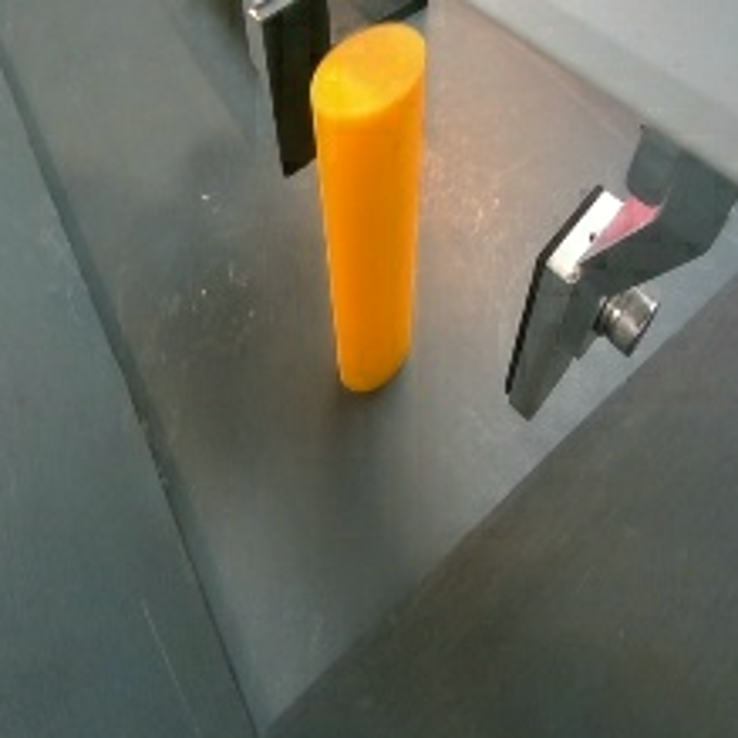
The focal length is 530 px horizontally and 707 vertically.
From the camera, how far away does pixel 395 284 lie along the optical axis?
0.560ft

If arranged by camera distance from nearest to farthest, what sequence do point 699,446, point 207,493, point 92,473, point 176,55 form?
point 699,446, point 92,473, point 207,493, point 176,55

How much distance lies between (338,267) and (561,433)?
0.327 ft

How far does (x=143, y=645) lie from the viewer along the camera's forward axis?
0.488 feet

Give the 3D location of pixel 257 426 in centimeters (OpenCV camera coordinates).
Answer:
(-4.3, 1.7, 20.5)

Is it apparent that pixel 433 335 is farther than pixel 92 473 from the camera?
Yes

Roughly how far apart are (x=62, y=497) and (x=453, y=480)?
12.8 cm

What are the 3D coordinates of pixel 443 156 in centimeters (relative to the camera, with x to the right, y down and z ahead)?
(3.7, -8.0, 26.1)

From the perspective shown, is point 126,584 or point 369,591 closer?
point 126,584

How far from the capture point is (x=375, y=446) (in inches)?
7.88

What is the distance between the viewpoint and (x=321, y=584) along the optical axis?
181mm

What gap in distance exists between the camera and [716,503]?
0.130m

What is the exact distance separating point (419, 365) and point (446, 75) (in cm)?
14.3

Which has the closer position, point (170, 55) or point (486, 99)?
point (486, 99)

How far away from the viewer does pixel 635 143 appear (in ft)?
0.855

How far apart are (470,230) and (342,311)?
0.090 metres

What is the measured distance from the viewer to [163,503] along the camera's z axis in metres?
0.179

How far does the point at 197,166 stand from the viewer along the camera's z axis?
0.264 meters

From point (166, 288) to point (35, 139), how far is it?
0.115 meters

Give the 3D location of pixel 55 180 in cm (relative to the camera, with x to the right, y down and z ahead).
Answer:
(-15.7, -7.1, 26.3)

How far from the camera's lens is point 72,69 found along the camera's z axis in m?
0.299

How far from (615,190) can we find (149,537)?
0.230 meters

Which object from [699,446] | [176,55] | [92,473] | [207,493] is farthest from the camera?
[176,55]
